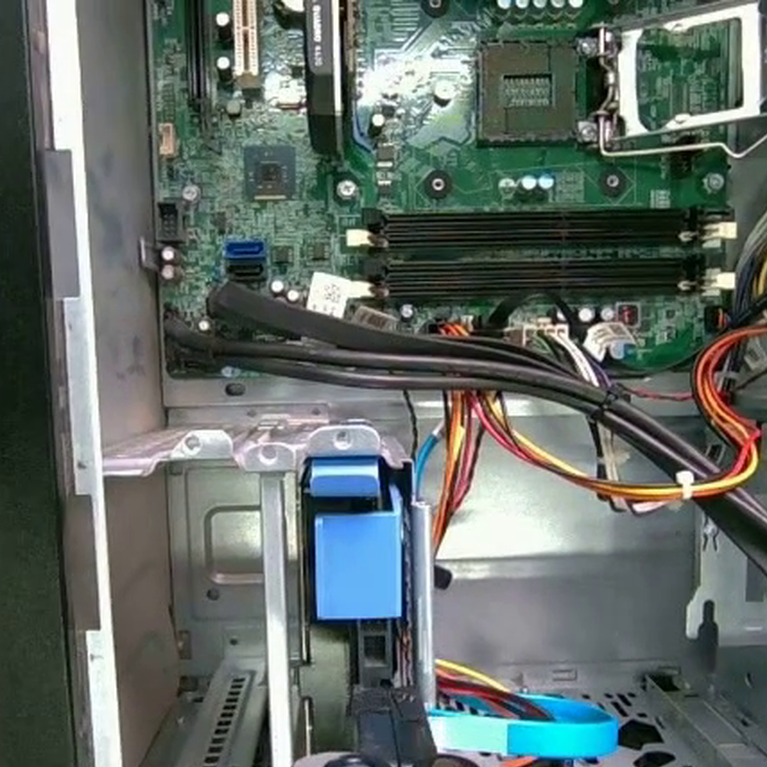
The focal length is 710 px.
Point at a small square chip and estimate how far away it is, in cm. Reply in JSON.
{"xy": [267, 165], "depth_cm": 30.1}
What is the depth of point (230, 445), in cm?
17.0
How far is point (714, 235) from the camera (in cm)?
28.9
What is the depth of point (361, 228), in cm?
30.3
